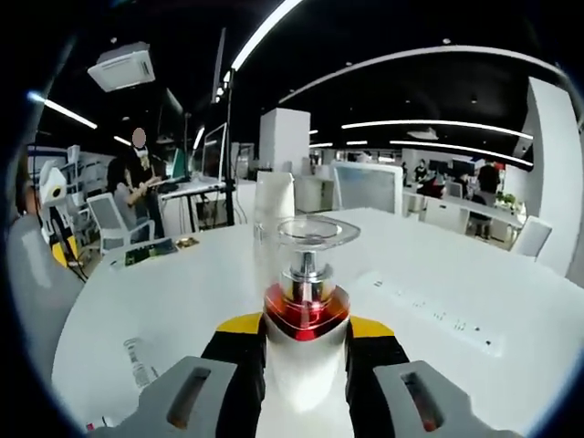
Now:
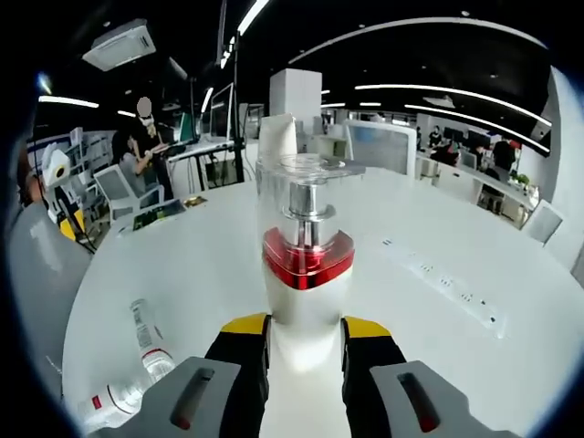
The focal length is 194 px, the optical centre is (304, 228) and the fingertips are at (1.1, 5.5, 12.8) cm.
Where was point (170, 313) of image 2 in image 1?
[165, 352]
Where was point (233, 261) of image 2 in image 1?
[227, 305]
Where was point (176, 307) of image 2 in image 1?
[172, 347]
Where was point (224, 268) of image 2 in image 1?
[218, 312]
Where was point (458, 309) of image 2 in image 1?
[452, 338]
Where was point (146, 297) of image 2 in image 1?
[141, 336]
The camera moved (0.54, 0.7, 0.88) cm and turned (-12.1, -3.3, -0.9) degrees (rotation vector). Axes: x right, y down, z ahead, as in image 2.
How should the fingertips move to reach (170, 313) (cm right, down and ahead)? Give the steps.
In image 1: (165, 352)
Lens distortion: too large to triangulate
Estimated depth ~ 17.3 cm
Right of the camera ~ -16.0 cm
Down from the camera ~ 10.1 cm
From the fingertips = (right, down, depth) - fingertips = (-16.0, 10.1, 17.3) - (1.1, 5.5, 12.8) = (-17.1, 4.6, 4.5) cm
Between the fingers? no
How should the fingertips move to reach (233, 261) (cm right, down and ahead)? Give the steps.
In image 1: (227, 305)
Lens distortion: too large to triangulate
Estimated depth ~ 26.7 cm
Right of the camera ~ -10.5 cm
Down from the camera ~ 4.8 cm
From the fingertips = (right, down, depth) - fingertips = (-10.5, 4.8, 26.7) - (1.1, 5.5, 12.8) = (-11.6, -0.7, 13.9) cm
Between the fingers? no
